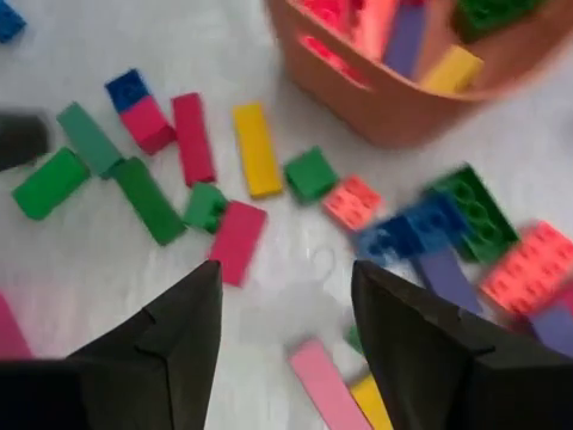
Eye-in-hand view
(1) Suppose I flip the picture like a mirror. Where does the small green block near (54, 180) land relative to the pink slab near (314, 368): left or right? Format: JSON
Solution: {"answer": "right"}
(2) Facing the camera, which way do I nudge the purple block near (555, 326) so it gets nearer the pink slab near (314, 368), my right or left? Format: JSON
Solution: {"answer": "right"}
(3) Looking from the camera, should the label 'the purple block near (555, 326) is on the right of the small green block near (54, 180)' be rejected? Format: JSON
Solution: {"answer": "no"}
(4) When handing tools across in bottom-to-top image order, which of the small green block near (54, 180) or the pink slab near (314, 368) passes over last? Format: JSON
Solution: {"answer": "the small green block"}
